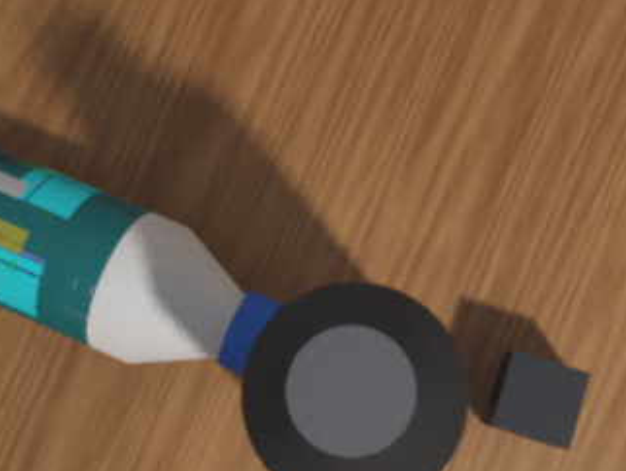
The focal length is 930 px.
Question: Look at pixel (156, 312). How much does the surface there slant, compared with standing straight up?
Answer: Approximately 59 degrees

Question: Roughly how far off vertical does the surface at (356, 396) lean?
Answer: Approximately 90 degrees

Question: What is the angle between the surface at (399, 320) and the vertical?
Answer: Approximately 31 degrees

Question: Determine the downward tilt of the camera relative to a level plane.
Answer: Approximately 79 degrees

